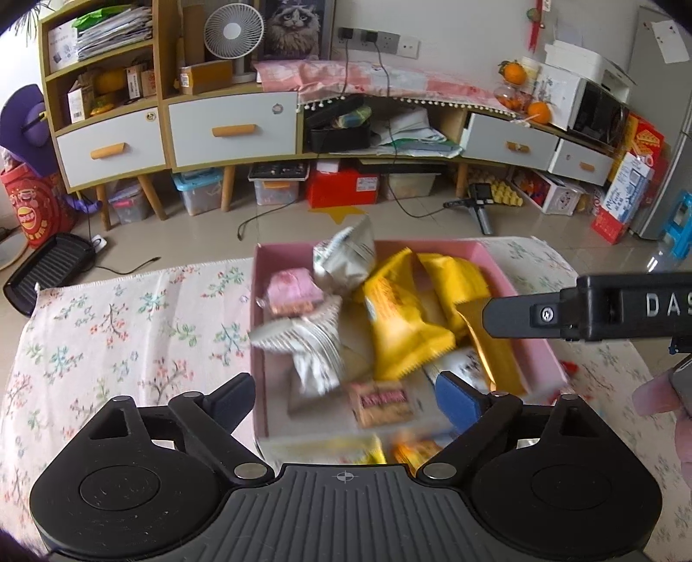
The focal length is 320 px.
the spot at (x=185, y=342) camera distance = 267 millimetres.
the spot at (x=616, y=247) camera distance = 1178 millimetres.
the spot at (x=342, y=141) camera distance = 858 millimetres.
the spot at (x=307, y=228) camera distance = 936 millimetres.
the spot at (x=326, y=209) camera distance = 1017 millimetres.
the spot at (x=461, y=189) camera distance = 1120 millimetres.
